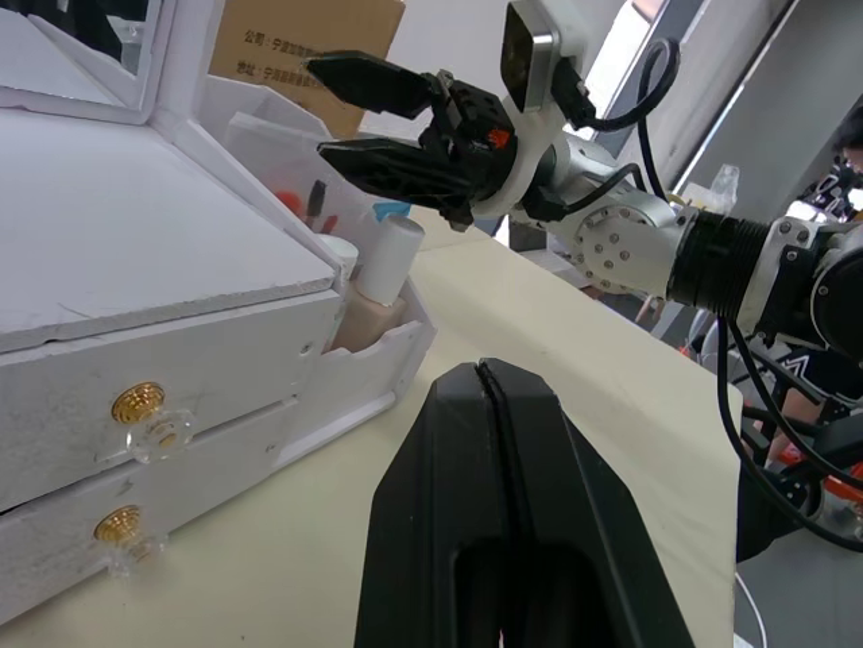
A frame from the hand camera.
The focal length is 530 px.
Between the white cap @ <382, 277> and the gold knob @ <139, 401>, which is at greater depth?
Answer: The white cap lies farther out.
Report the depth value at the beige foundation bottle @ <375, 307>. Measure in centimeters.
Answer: Roughly 29.1 cm.
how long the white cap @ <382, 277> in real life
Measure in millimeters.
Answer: I'd put the white cap @ <382, 277> at 48 mm.
